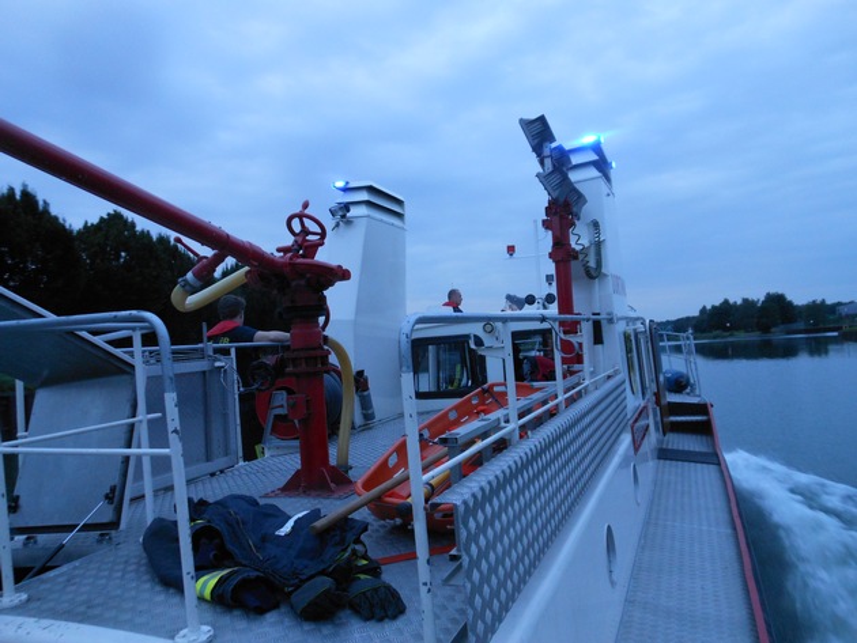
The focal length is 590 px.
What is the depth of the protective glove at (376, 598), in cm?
209.6
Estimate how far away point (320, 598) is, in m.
2.066
